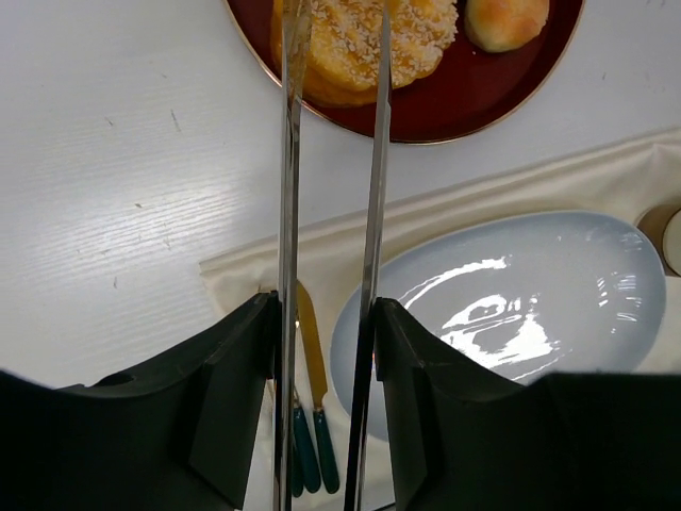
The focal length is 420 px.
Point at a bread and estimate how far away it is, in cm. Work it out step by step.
Location: (500, 26)
Opposite edges: (465, 26), (543, 26)
Size in the image = 543 - 465 = 78 px
True size: about 6.0 cm
Depth = focal length * true size / size in the image = 420 * 6.0 / 78 = 32.3 cm
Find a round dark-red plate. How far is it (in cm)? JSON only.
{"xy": [476, 87], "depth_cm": 35.0}
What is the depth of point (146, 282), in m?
0.324
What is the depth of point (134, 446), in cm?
5.6
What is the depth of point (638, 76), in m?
0.384
